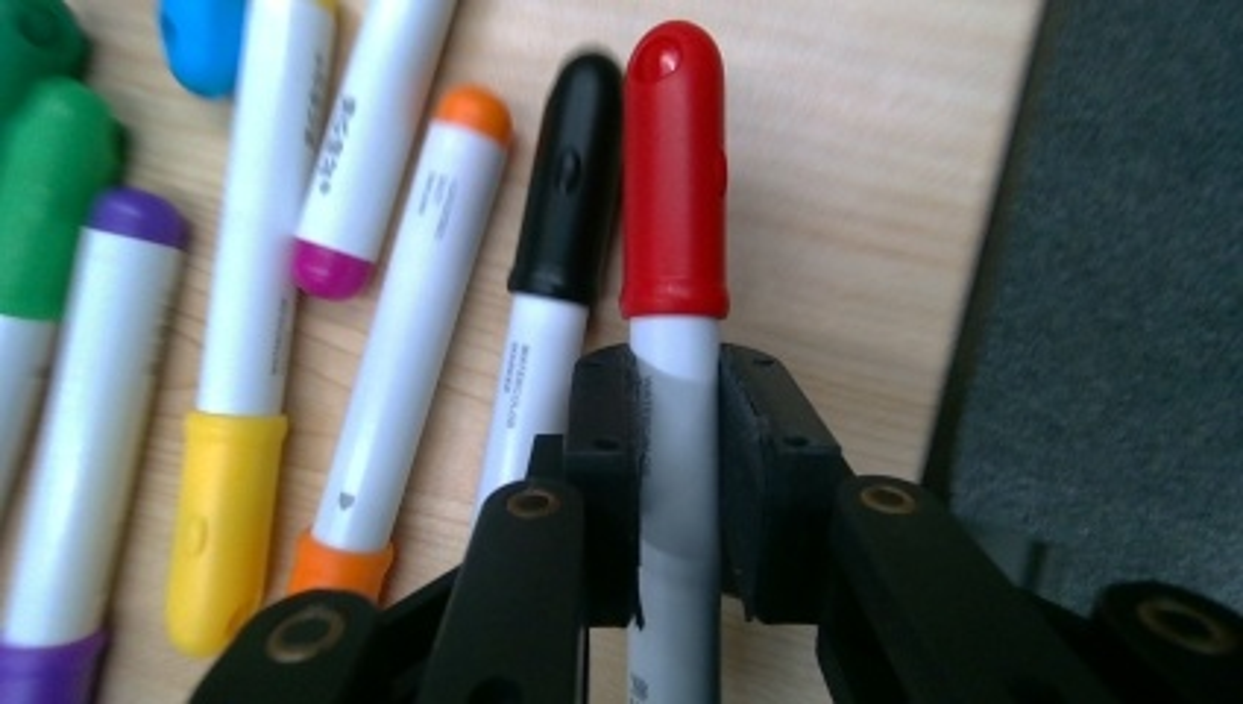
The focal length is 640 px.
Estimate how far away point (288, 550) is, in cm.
13.4
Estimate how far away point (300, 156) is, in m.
0.13
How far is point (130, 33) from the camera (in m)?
0.14
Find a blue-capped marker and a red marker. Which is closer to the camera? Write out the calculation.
Blue-capped marker: at (212, 39), depth ≈ 12.4 cm
Red marker: at (675, 297), depth ≈ 8.9 cm
Depths: 8.9 < 12.4
Closer to the camera: red marker
